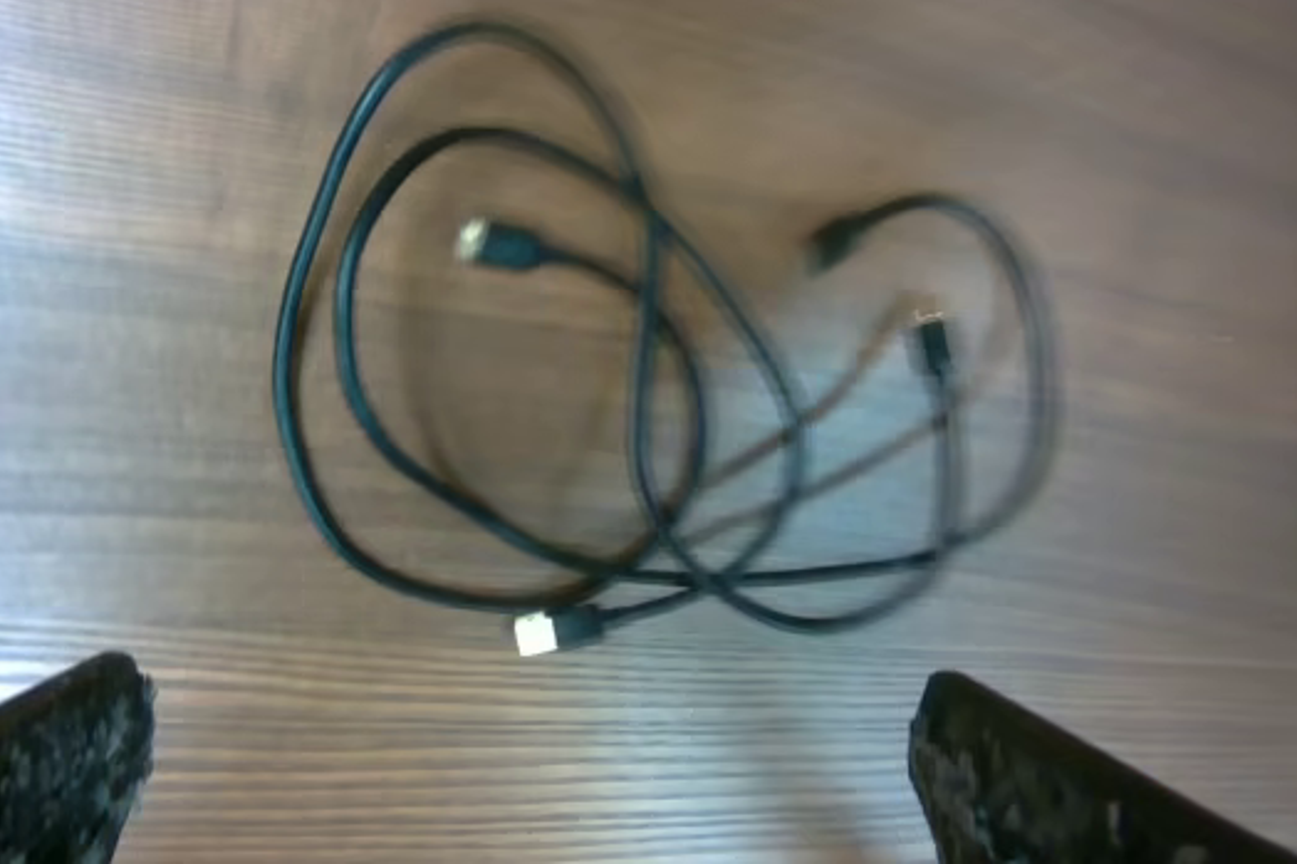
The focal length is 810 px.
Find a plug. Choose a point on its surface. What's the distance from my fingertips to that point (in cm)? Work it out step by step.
Where the fingertips would meet: at (533, 704), depth ≈ 9.5 cm
Plug: at (570, 627), depth ≈ 29.9 cm
Forward = object depth − fingertip depth = 29.9 − 9.5 = 20.4 cm
Right of the fingertips ≈ 1.2 cm
Down from the fingertips ≈ 4.3 cm
Total distance = √(forward² + right² + down²) = √(20.4² + 1.2² + 4.3²) = 20.9 cm
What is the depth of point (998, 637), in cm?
37.4
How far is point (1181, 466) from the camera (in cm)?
38.4
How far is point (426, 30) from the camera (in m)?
0.250
